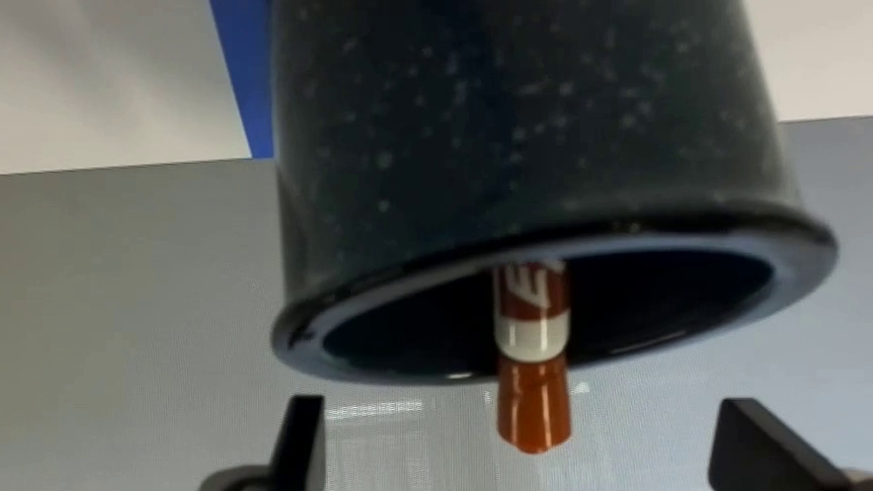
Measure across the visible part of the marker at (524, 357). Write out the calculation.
True span ~ 1.5 cm
Opposite edges: (499, 358), (565, 357)
Span in pixels = sqrt((565 - 499)**2 + (358 - 357)**2) = 66 px
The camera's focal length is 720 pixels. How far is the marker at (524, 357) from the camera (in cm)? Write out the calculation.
Depth = focal length * true span / span in pixels = 720 * 1.5 / 66 = 16.4 cm
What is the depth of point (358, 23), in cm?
11.7
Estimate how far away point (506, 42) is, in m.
0.104
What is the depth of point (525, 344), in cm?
15.8
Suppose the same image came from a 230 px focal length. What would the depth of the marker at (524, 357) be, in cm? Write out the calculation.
Depth = focal length * true span / span in pixels = 230 * 1.5 / 66 = 5.2 cm
